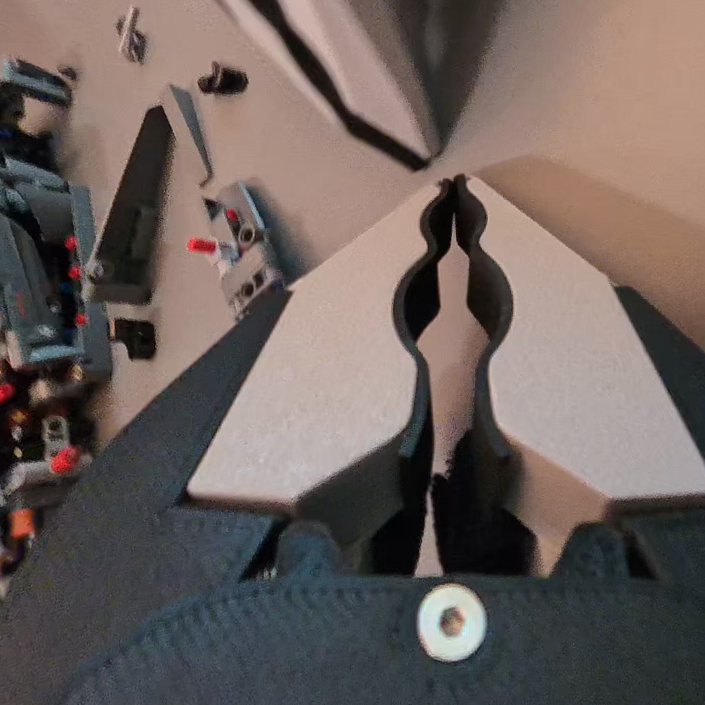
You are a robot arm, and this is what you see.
The estimated depth of pixel (590, 362) from the camera is 7.7 centimetres.
The estimated depth of the long dark wedge panel located at (135, 204) from the camera is 24.2 centimetres.
Pixel (584, 228) appears at a camera distance of 12.1 centimetres.
The camera depth at pixel (388, 376) is 8.1 centimetres.
